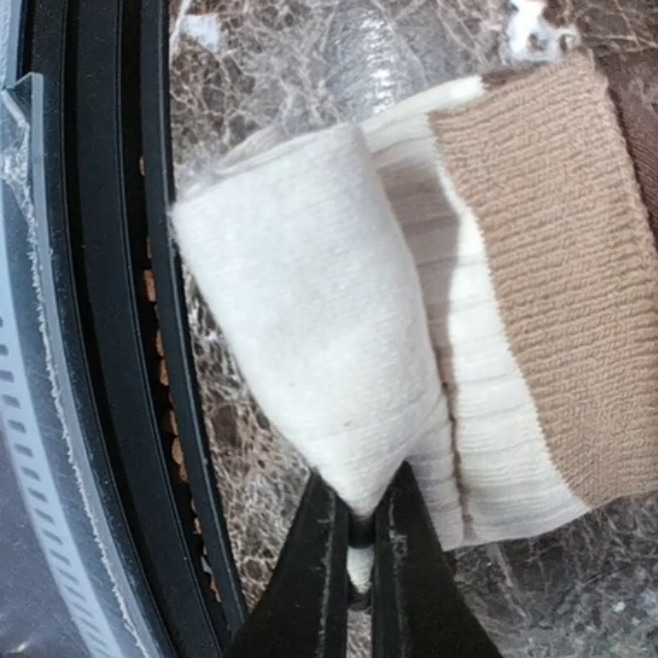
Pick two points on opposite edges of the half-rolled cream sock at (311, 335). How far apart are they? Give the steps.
Physical size ~ 2.9 cm
Edges: (241, 364), (420, 291)
Size in pixels = sqrt((420 - 241)**2 + (364 - 291)**2) = 193 px
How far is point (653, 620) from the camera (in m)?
0.083
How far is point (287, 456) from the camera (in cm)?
11.3
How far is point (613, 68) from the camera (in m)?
0.070
